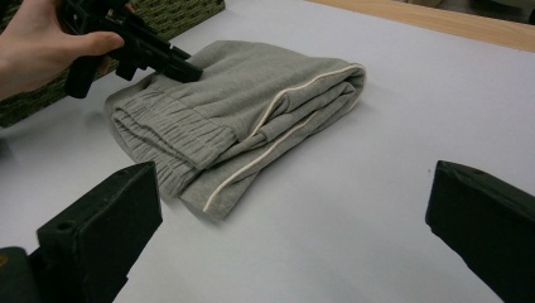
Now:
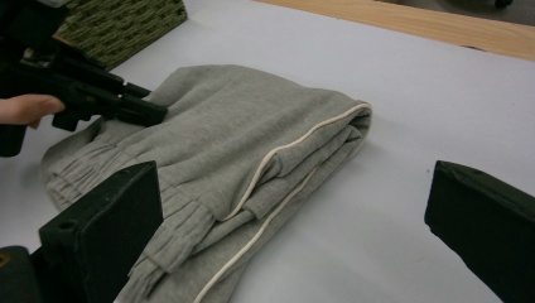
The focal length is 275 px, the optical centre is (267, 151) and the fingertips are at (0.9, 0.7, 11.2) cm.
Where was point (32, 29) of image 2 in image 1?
out of view
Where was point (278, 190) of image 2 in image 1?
[285, 120]
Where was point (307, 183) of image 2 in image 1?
[308, 122]
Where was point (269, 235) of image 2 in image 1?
[275, 155]
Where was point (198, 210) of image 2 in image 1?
[224, 130]
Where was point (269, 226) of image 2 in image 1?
[276, 148]
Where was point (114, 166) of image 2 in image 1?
[161, 105]
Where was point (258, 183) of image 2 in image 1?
[271, 116]
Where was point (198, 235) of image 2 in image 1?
[223, 146]
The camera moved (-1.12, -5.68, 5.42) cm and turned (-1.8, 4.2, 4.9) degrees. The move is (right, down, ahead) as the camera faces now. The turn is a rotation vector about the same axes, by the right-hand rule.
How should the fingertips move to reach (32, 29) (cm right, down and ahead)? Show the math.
Match in image 1: out of view, so can't triangulate
Depth ~ 20.1 cm
Right of the camera = (x - centre x) * depth / focal length = (32 - 267) * 20.1 / 275 = -17.2 cm
Down from the camera = (y - centre y) * depth / focal length = (29 - 151) * 20.1 / 275 = -8.9 cm
From the fingertips = (right, down, depth) - fingertips = (-17.2, -8.9, 20.1) - (0.9, 0.7, 11.2) = (-18.1, -9.6, 8.9) cm
Between the fingers? no
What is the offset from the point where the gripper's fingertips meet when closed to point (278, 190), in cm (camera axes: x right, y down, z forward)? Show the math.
Match in image 1: (285, 120)
Lens distortion: small
With the camera's turn undone = (285, 120) rotated by (1.8, -4.2, -4.9) degrees = (262, 111)
Disparity in y = 111 - 190 = -79 px
Pixels from centre = 111 - 151 = -40 px
Depth = (focal length * move down - pixels from centre * move ahead) / disparity = (275 * (-5.68) - (-40) * 5.42) / (-79) = (-1562 - (-216.8)) / (-79) = -1345.2 / (-79) = 17.0 cm
Right of the camera = (x - centre x) * depth / focal length = (278 - 267) * 17.0 / 275 = 0.7 cm
Down from the camera = (y - centre y) * depth / focal length = (190 - 151) * 17.0 / 275 = 2.4 cm
From the fingertips = (right, down, depth) - fingertips = (0.7, 2.4, 17.0) - (0.9, 0.7, 11.2) = (-0.2, 1.7, 5.8) cm
Between the fingers? no
